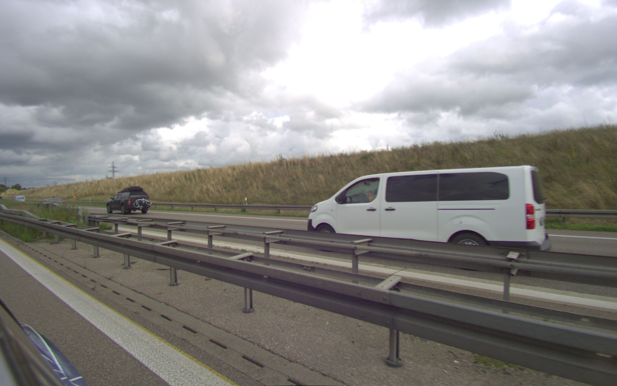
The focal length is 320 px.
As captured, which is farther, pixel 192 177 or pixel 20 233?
pixel 192 177

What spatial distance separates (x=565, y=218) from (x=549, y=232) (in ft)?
0.93

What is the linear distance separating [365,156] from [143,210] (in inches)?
803

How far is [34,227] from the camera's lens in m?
11.2

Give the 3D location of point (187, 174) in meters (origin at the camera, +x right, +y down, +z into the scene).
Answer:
(-19.91, -2.96, 54.94)

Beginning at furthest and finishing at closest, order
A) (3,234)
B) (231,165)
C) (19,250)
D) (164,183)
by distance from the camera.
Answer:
(164,183) → (231,165) → (3,234) → (19,250)

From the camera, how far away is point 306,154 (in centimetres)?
3836

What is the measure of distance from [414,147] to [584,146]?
12320 mm

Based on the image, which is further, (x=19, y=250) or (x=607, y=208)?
(x=19, y=250)

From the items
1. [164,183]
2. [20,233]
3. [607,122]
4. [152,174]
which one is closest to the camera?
[20,233]

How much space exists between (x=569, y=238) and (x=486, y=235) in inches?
44.0

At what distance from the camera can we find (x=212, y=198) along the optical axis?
40.2 m

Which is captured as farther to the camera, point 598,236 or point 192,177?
point 192,177

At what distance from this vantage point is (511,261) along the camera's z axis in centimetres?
348

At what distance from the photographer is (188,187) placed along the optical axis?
161ft

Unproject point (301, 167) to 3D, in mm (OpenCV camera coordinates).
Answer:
(-206, -2710, 37185)

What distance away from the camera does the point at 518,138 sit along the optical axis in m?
24.6

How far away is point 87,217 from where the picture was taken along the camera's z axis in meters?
13.8

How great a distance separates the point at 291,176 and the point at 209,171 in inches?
844

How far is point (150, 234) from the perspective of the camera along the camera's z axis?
12.6m

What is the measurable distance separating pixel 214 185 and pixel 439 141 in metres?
28.4

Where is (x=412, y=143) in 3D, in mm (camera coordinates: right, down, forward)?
(10222, -4427, 30249)

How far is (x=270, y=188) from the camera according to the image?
35.1m
